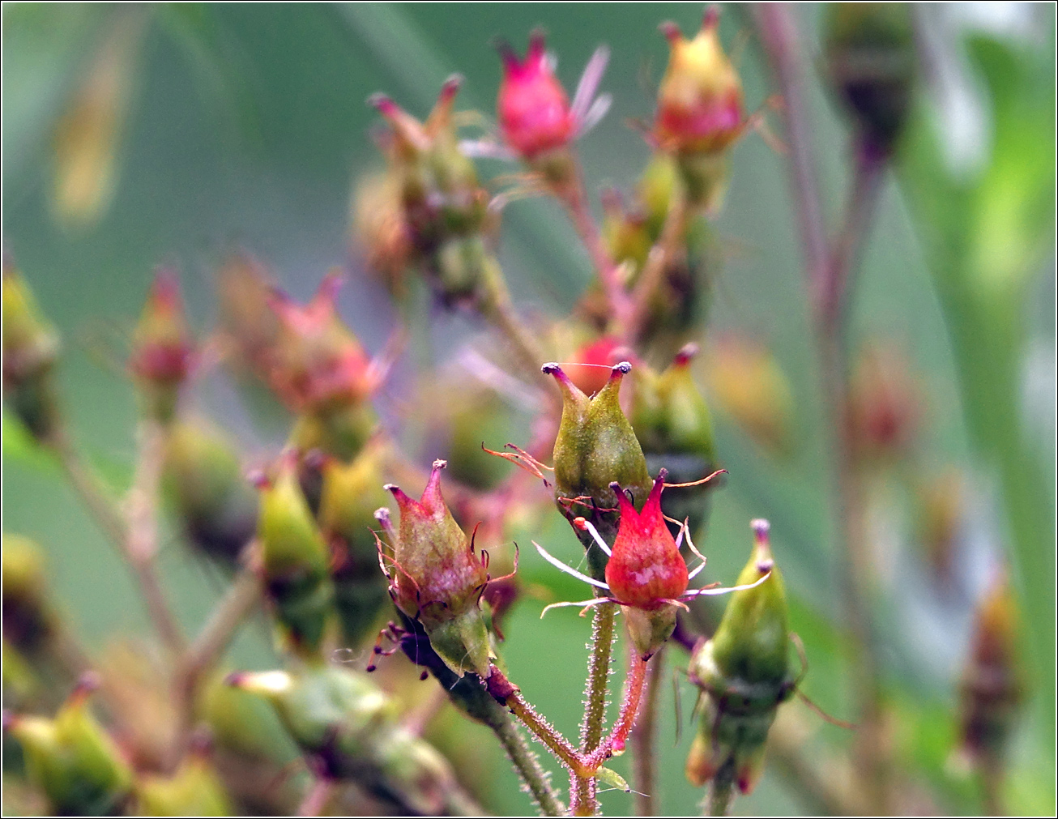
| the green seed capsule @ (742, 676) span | 0.01 m |
